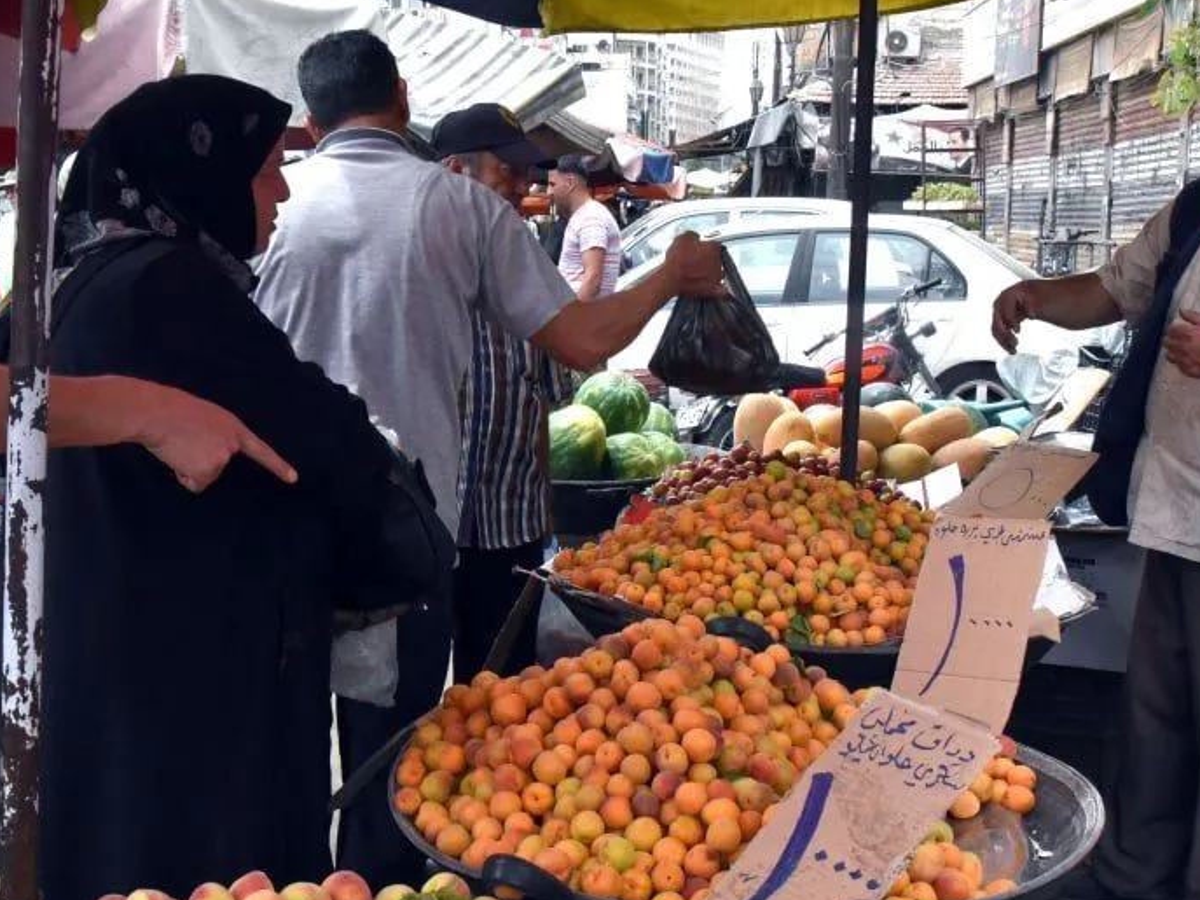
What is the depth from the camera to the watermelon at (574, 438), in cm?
658.6
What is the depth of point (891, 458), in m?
5.766
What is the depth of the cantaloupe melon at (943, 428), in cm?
598.4
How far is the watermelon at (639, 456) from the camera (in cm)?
667.2
